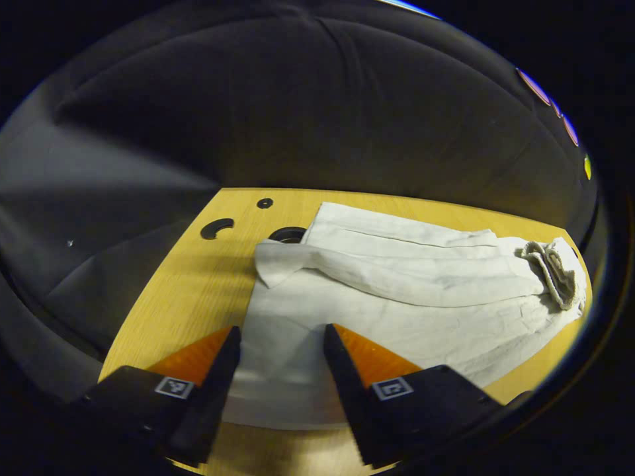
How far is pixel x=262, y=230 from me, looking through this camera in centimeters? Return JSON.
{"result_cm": 23.1}
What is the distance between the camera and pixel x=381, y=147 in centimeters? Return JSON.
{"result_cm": 23.6}
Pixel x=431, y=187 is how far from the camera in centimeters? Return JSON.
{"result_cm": 29.3}
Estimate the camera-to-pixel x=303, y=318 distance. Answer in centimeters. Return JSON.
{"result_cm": 14.5}
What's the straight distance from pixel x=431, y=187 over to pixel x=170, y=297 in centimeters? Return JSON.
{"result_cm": 37.4}
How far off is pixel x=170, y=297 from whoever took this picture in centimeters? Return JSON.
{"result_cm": 14.6}
